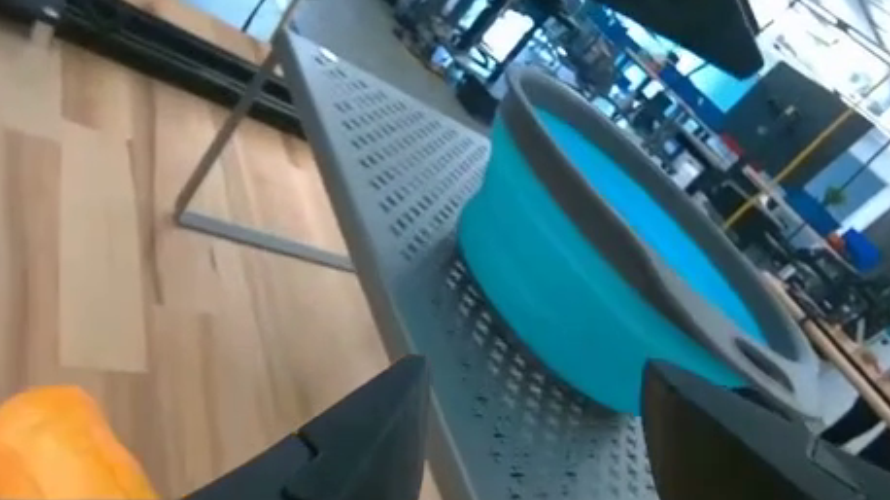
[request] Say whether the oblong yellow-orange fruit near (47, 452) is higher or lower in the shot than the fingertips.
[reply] lower
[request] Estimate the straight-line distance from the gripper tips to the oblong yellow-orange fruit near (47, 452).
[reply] around 0.207 m
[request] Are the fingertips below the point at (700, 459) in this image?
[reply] no
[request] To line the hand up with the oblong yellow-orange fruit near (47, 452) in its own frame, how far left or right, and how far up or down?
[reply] left by 0.167 m; down by 0.082 m
